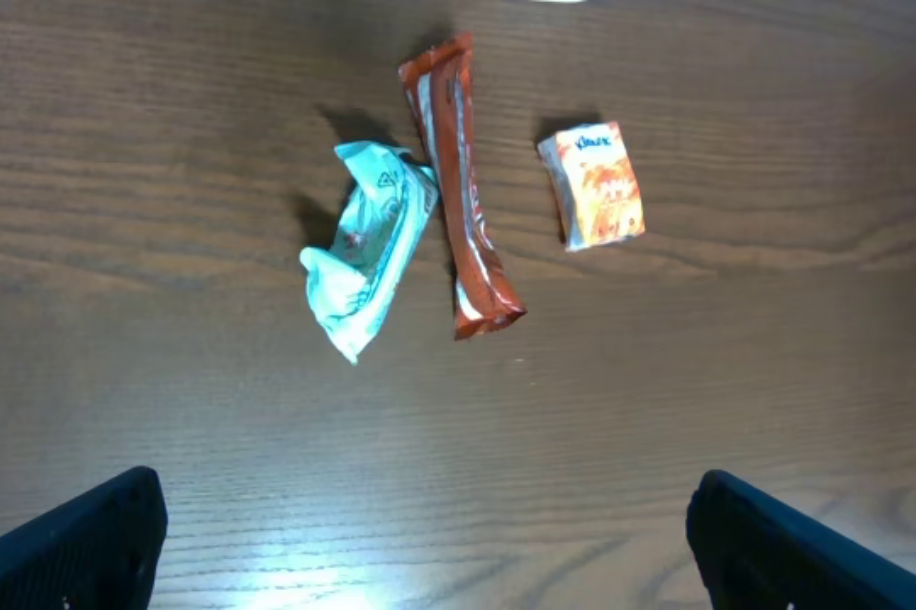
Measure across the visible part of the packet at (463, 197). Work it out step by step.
Actual span ~ 16.9 cm
Opposite edges: (434, 50), (490, 331)
Apparent span = sqrt((490 - 434)**2 + (331 - 50)**2) = 287 px
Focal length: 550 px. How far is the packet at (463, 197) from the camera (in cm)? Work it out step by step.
Distance from the camera = focal length * actual span / apparent span = 550 * 16.9 / 287 = 32.4 cm
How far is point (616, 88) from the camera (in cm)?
38.1
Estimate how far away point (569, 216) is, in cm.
35.0
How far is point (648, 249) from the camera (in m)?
0.39
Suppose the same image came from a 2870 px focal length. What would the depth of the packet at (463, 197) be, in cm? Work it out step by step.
Distance from the camera = focal length * actual span / apparent span = 2870 * 16.9 / 287 = 169.0 cm
